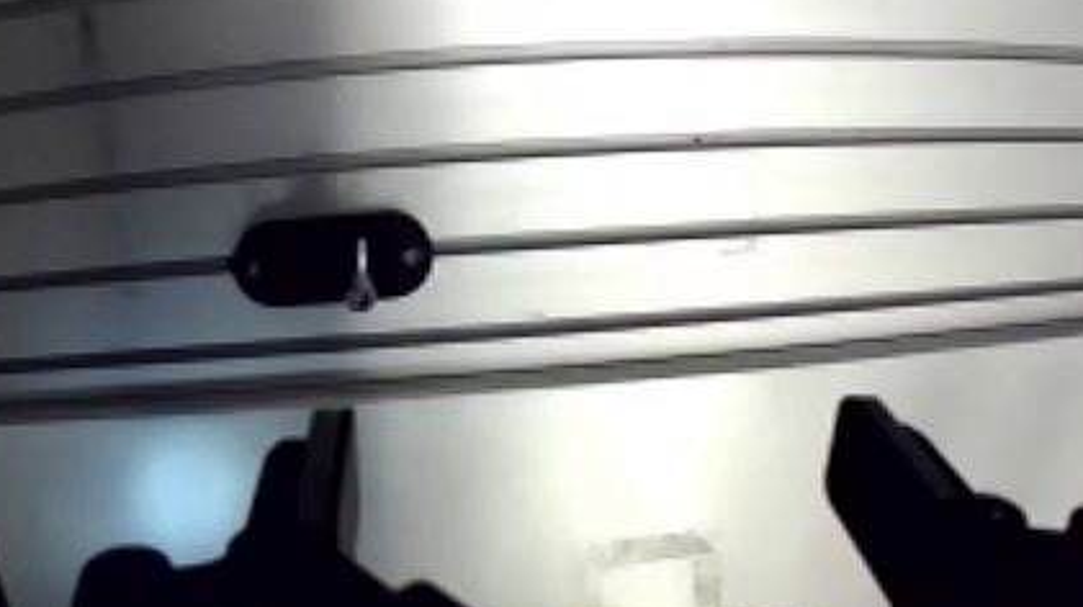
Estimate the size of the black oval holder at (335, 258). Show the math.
Actual span ≈ 10.6 cm
Edge pixels: (230, 270), (432, 254)
Span in pixels = √((432 − 230)² + (270 − 254)²) = 203 px
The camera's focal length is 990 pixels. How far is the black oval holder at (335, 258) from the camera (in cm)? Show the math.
Distance from the camera = focal length × actual span ÷ span in pixels = 990 × 10.6 ÷ 203 = 51.7 cm
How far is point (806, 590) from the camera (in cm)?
60.8
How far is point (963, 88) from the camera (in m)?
0.495
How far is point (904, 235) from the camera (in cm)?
52.6
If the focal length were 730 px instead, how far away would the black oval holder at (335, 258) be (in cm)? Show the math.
Distance from the camera = focal length × actual span ÷ span in pixels = 730 × 10.6 ÷ 203 = 38.1 cm
